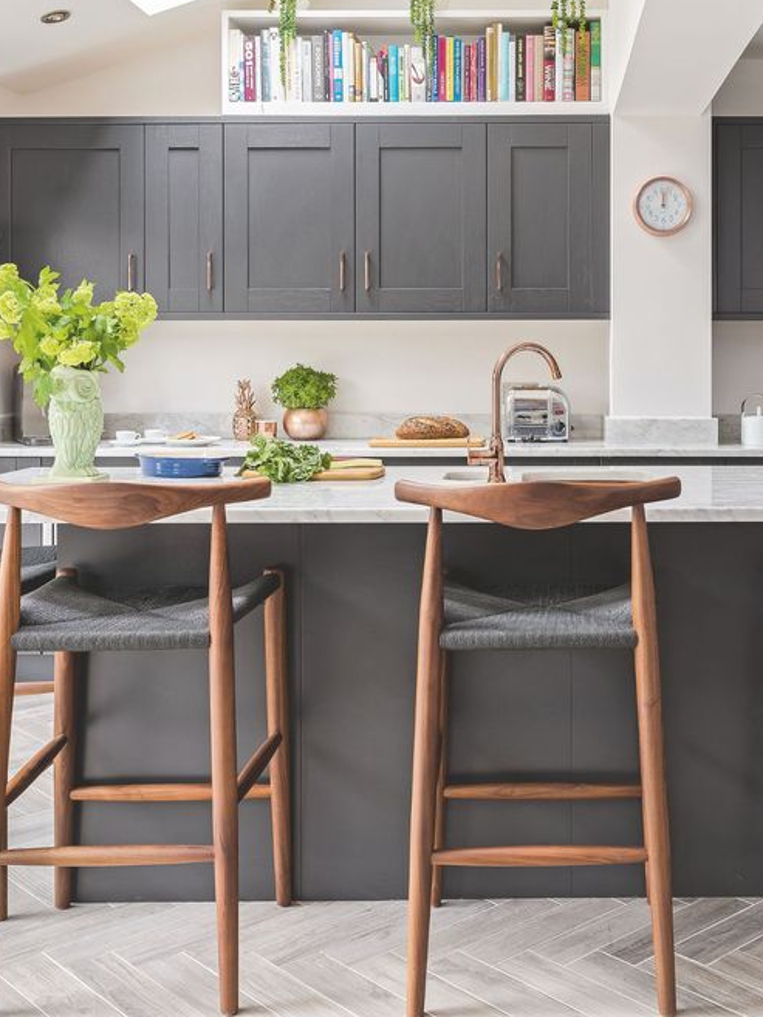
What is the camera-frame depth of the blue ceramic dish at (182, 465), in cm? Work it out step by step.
Edge pixels: (138, 465), (223, 469)
Real size across the line of sight: about 20.7 cm
Size in the image = sqrt((223 - 138)^2 + (469 - 465)^2) = 85 px
Focal length: about 1190 px
Distance from the camera = focal length * real size / size in the image = 1190 * 20.7 / 85 = 289.8 cm
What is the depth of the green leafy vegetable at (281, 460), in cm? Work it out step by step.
Edge pixels: (244, 454), (329, 468)
Real size across the line of sight: about 22.1 cm
Size in the image = sqrt((329 - 244)^2 + (468 - 454)^2) = 86 px
Distance from the camera = focal length * real size / size in the image = 1190 * 22.1 / 86 = 305.8 cm
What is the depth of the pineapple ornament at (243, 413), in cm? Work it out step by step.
Edge pixels: (248, 379), (241, 441)
Real size across the line of sight: about 28.0 cm
Size in the image = sqrt((248 - 241)^2 + (441 - 379)^2) = 62 px
Distance from the camera = focal length * real size / size in the image = 1190 * 28.0 / 62 = 537.4 cm
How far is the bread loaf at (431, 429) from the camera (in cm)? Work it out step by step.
Edge pixels: (394, 429), (468, 429)
Real size across the line of sight: about 32.0 cm
Size in the image = 468 - 394 = 74 px
Distance from the camera = focal length * real size / size in the image = 1190 * 32.0 / 74 = 514.6 cm
